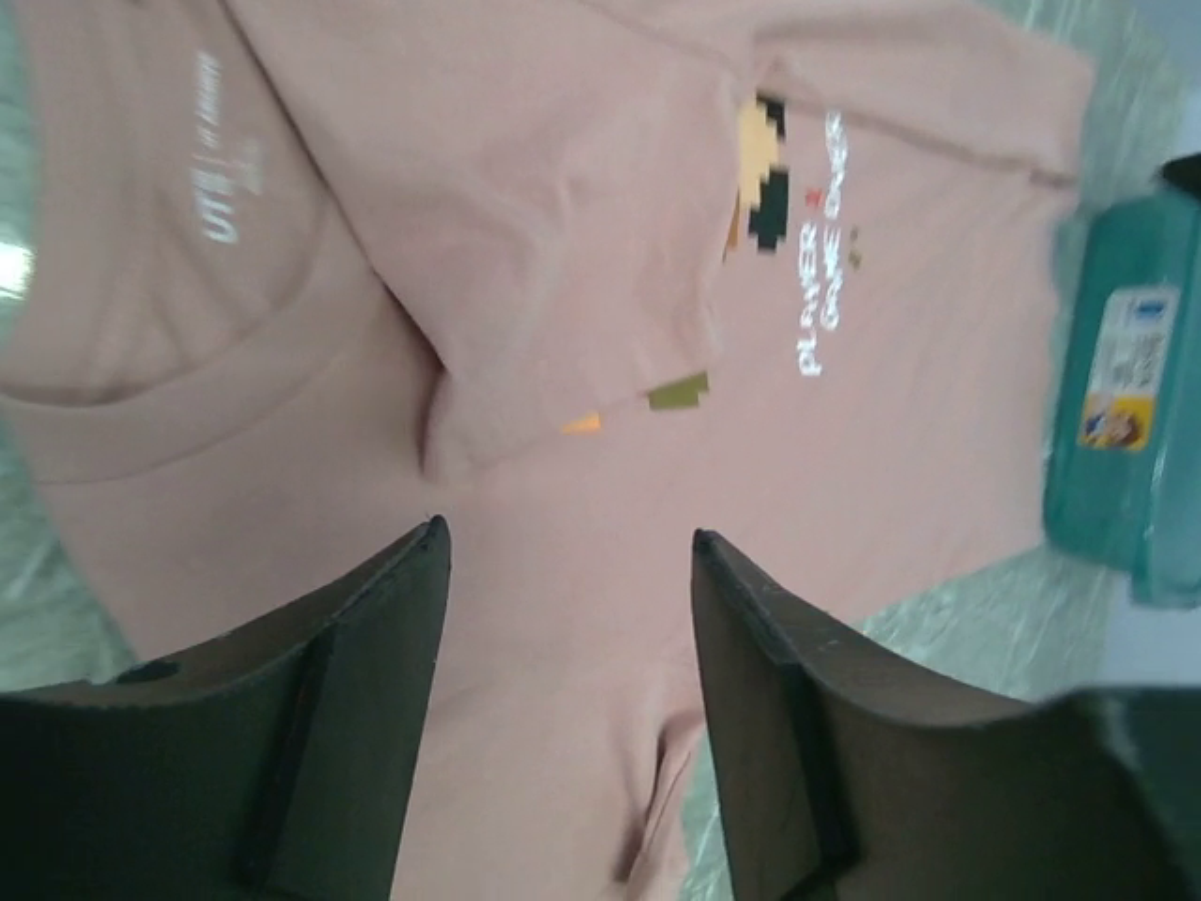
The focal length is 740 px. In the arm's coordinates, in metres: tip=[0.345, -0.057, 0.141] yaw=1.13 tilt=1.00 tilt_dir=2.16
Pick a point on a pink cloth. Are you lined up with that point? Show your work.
Pink cloth: pixel (222, 393)
Spot straight below the gripper: (349, 481)
Error right in the picture ≈ -0.039 m
Error up in the picture ≈ 0.029 m
Picture right, in the arm's axes = (cos(yaw), sin(yaw)) = (cos(1.13), sin(1.13)) = (0.427, 0.904)
Picture up, in the arm's axes = (-sin(yaw), cos(yaw)) = (-0.904, 0.427)
Move = error right · picture right + error up · picture up = -0.039 · (0.427, 0.904) + 0.029 · (-0.904, 0.427) = (-0.043, -0.023) m
Goal = tip + move = (0.345, -0.057) + (-0.043, -0.023) = (0.302, -0.080) m
Length of the move = √((-0.043)² + (-0.023)²) = 0.049 m
Lined up (within 0.02 m)? 0.049 ≥ 0.02, so no
